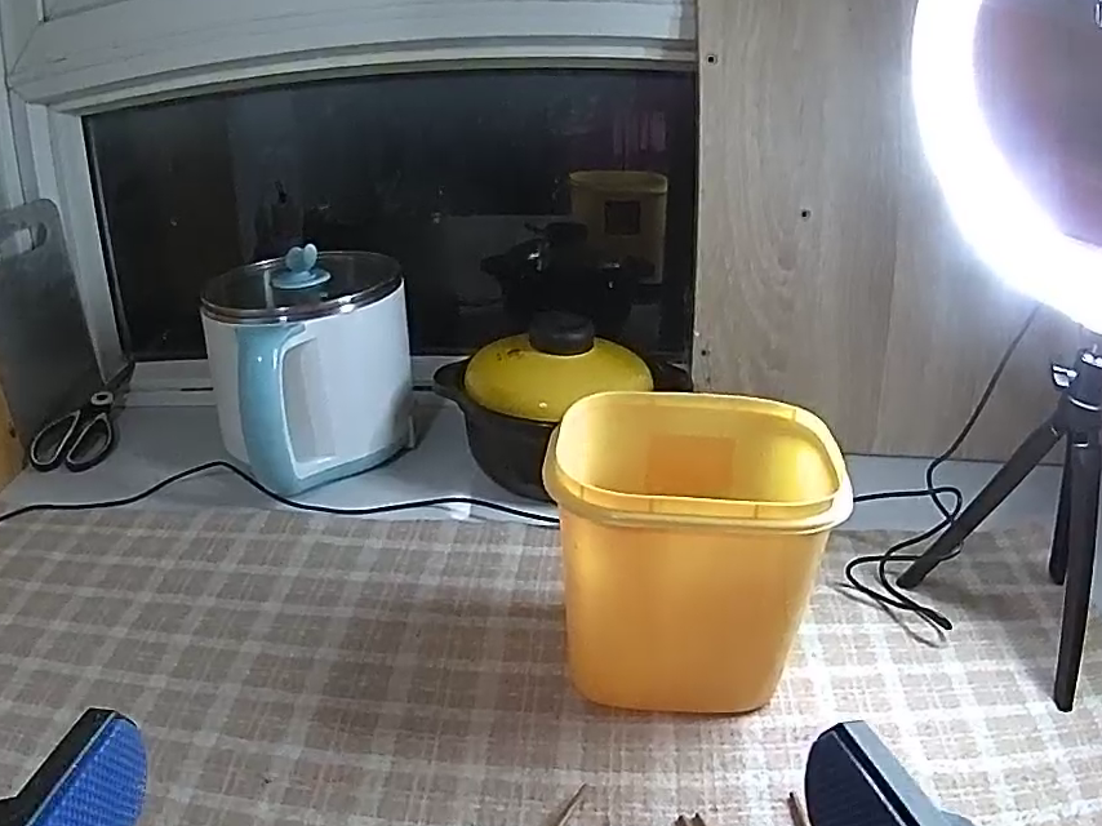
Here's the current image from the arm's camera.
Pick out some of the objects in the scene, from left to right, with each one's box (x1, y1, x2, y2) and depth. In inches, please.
black scissors: [27, 388, 116, 472]; 28.2 in
white electric pot: [201, 245, 412, 496]; 22.4 in
yellow plastic container: [543, 392, 853, 714]; 13.1 in

